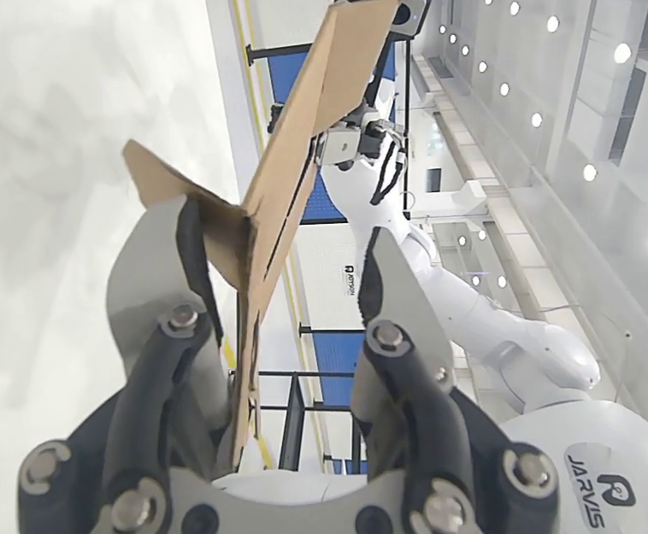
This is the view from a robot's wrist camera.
- How far off is point (206,364) from whoever took this picture? Reply in plain English.
- Roughly 0.09 m from the viewpoint.
- From where the camera is, is point (92,235) the more distant one compared to point (440,217)?
- no
- Is point (574,132) less than 2 m from the camera?
- no
- What's the range from the camera to point (562,5)? Reply in plain English.
- About 4.28 m from the camera.
- Compute the depth of point (589,0) in camera coordinates. Reply in plain English.
- 3.89 m, roughly.
